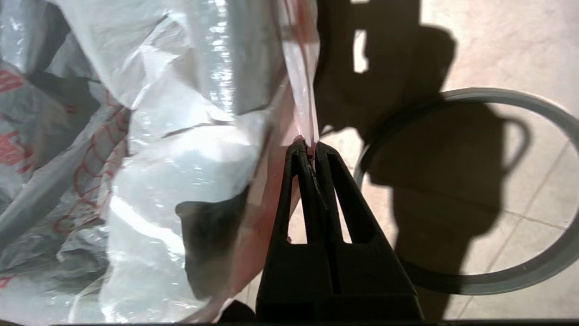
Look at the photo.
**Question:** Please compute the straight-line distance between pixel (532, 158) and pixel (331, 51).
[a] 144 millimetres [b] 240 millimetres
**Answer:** b

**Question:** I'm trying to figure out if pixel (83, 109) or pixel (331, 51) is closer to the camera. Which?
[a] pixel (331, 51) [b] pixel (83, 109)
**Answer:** b

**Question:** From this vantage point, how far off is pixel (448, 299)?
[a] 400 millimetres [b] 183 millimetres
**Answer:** a

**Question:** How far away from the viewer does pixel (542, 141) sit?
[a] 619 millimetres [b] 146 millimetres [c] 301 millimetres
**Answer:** c

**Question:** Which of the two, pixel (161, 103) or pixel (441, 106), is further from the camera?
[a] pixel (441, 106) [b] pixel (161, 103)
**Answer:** a

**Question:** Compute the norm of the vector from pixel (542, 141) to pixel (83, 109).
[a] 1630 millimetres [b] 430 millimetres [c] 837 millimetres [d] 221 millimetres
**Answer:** b

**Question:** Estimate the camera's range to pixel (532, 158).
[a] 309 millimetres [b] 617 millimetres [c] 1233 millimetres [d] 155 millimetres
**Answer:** a

